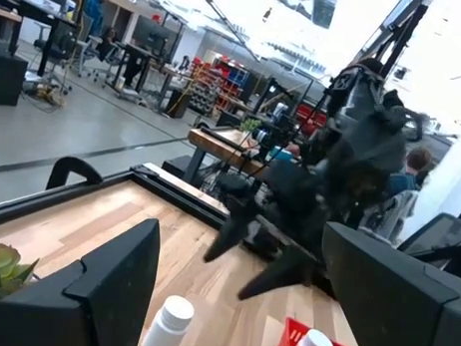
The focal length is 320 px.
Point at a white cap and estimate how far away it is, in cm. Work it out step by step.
Pixel: (178, 309)
Edges: (169, 328), (184, 298)
Span in the image = √((184 − 169)² + (328 − 298)²) = 34 px
Physical span ≈ 3.7 cm
Depth = focal length × physical span ÷ span in the image = 320 × 3.7 ÷ 34 = 34.8 cm
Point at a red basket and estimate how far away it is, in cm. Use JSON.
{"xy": [295, 330], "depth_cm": 45.7}
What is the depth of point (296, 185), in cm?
31.2
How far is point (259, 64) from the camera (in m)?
4.83
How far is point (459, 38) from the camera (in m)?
3.74
